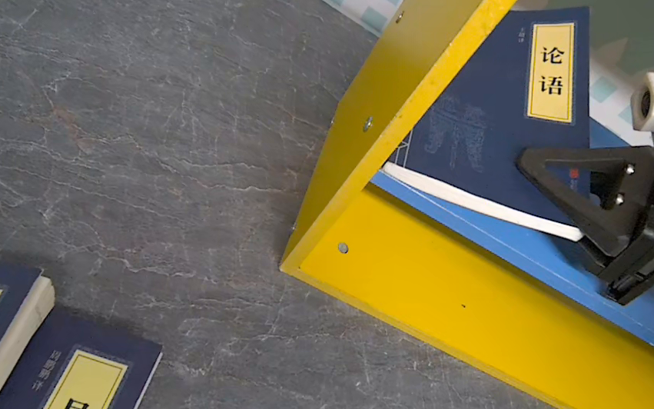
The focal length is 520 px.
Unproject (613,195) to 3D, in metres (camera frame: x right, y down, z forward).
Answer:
(0.172, -0.005, 0.289)

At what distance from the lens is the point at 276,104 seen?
50.3 cm

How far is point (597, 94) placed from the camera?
65.3 centimetres

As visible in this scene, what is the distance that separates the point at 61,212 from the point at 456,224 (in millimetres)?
266

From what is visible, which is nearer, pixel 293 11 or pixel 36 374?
pixel 36 374

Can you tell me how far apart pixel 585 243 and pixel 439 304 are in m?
0.163

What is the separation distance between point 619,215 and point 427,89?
0.134 meters

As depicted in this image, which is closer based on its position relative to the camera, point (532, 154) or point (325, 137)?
point (532, 154)

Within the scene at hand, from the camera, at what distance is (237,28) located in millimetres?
532

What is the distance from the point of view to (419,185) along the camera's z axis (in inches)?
12.43

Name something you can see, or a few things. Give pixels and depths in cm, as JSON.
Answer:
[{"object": "navy book", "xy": [497, 95], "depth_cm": 35.2}]

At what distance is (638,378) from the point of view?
1.689ft

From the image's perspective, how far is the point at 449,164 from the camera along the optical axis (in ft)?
1.056

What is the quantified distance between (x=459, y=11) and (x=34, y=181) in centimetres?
30.0

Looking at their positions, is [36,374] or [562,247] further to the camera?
[562,247]

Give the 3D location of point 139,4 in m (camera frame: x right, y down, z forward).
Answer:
(-0.169, -0.173, 0.491)

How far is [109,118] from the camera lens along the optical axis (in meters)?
0.421

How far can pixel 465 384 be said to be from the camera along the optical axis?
43.7cm
